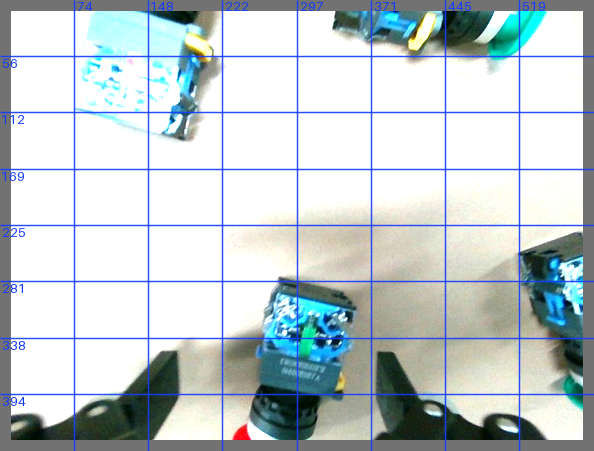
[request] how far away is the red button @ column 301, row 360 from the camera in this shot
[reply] 0.139 m
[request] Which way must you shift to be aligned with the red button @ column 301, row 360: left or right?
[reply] right
